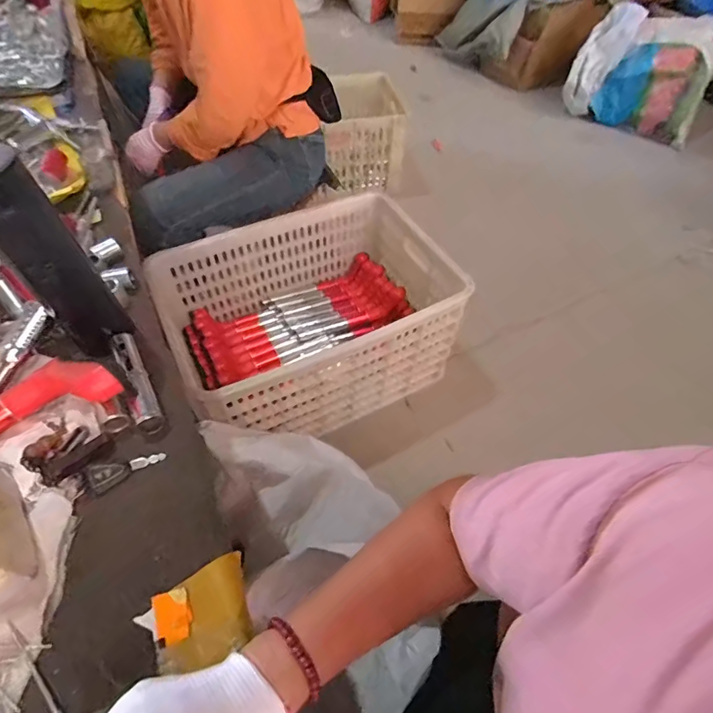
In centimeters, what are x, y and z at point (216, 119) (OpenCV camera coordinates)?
(-32.8, -55.5, 100.3)

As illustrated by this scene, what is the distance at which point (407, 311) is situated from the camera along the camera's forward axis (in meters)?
1.22

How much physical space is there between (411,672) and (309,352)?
763 millimetres

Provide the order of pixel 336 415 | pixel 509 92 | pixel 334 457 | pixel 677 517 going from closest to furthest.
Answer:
pixel 677 517
pixel 334 457
pixel 336 415
pixel 509 92

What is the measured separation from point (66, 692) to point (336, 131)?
165.2 centimetres

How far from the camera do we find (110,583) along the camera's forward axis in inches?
14.38

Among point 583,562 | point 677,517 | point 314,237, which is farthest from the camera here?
point 314,237

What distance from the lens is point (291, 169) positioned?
1145 millimetres

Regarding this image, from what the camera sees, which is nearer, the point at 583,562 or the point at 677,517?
the point at 677,517

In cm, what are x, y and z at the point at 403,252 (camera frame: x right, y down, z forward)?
(12.3, -27.5, 113.0)

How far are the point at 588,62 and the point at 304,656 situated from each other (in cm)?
273.6

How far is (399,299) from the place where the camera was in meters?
1.16

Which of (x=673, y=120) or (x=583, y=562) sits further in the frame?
(x=673, y=120)

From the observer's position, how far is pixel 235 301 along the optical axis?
120.4 centimetres

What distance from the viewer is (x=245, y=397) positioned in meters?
0.82

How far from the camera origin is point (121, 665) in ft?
1.07

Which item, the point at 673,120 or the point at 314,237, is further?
the point at 673,120

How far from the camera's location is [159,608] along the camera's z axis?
0.35m

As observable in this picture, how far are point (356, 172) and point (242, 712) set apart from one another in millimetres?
1718

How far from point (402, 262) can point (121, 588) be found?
0.98 meters

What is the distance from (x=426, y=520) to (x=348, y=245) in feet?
3.30

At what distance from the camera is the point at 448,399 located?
49.58 inches

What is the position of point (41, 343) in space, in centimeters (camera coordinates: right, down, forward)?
(-35.1, -1.5, 47.8)
